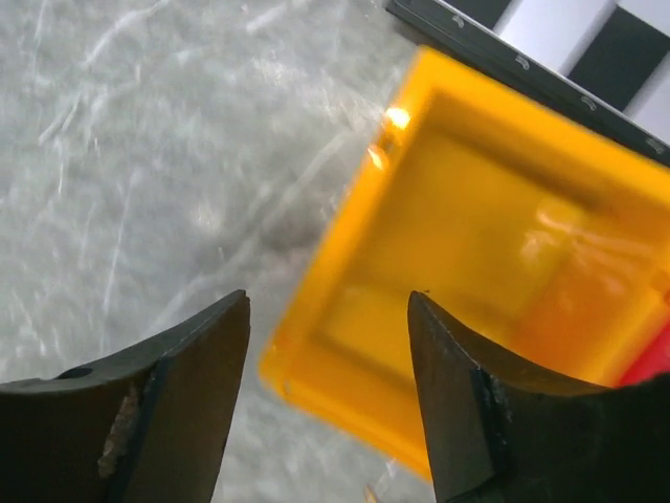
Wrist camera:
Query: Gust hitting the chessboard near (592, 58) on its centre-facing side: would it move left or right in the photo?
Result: Right
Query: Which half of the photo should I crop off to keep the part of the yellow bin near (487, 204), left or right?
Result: Left
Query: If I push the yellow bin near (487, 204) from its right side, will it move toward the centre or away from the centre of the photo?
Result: Toward the centre
